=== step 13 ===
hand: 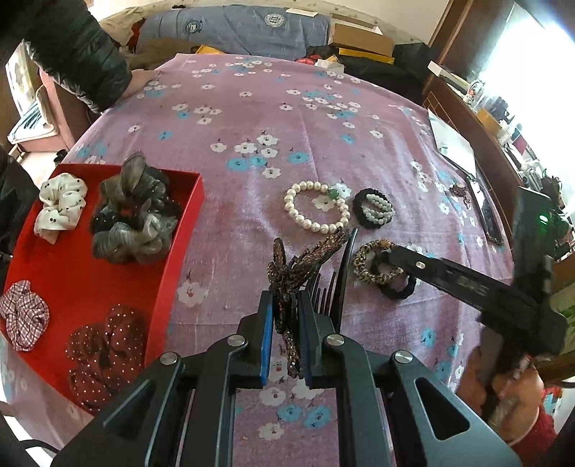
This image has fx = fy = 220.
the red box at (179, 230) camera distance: 16.1 cm
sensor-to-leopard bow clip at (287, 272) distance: 12.5 cm
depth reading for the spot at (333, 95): 37.9 cm
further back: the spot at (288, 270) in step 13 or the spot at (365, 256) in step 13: the spot at (365, 256) in step 13
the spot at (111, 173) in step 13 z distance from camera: 17.9 cm
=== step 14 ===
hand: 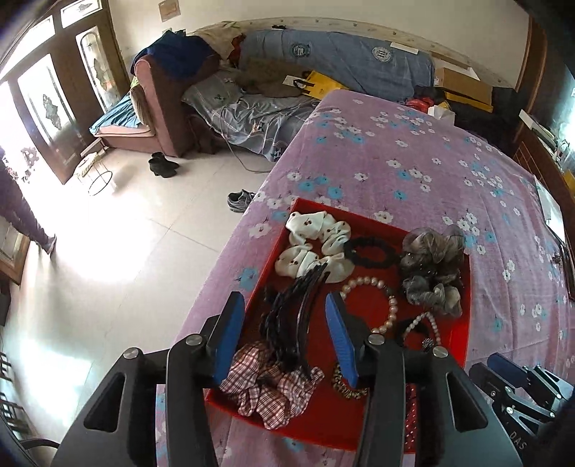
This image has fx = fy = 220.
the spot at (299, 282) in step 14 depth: 19.0 cm
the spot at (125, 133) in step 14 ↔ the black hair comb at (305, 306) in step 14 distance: 214.5 cm
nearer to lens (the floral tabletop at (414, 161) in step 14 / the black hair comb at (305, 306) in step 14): the black hair comb
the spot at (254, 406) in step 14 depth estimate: 13.9 cm
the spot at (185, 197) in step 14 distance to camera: 135.2 cm
